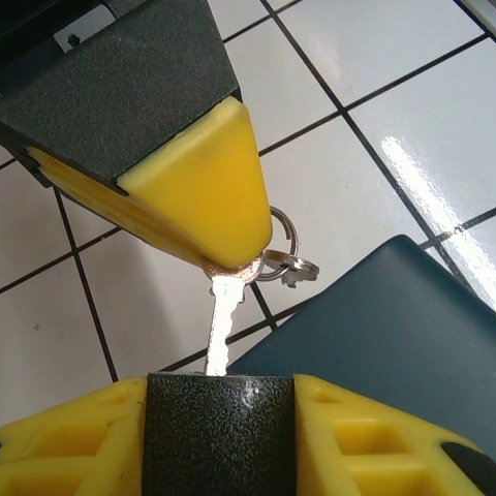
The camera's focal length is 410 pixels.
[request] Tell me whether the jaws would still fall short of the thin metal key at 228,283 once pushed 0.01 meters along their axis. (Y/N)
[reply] Y.
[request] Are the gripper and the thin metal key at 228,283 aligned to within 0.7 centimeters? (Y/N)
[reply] N.
